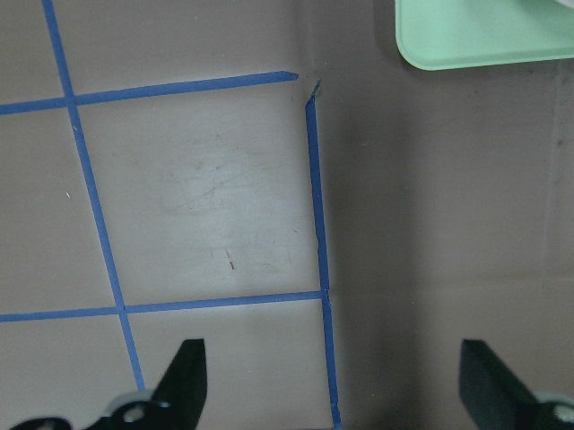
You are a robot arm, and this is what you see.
range to the point at <526, 353> ... 0.49m
the point at <380, 375> camera range ... 0.51m
straight-line distance the point at <380, 375> to the point at <38, 257> ... 0.43m
measured depth of the point at <38, 257> ... 0.48m
real distance the point at <422, 337> to the point at <143, 279> ... 0.33m
the point at <143, 279> range from camera ... 0.48m
the point at <192, 319> camera depth ... 0.49m
